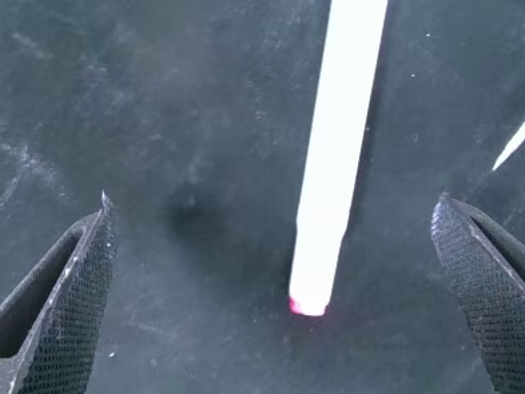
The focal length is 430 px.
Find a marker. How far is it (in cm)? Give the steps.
Position in the image: (338, 152)
Endpoints: (308, 148), (359, 156)
Span in the image = sqrt((359 - 308)^2 + (156 - 148)^2) = 52 px
Actual span ≈ 1.8 cm
Distance = focal length * actual span / span in the image = 430 * 1.8 / 52 = 14.9 cm
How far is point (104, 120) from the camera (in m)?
0.149
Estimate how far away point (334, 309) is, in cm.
15.7
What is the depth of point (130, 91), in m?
0.147
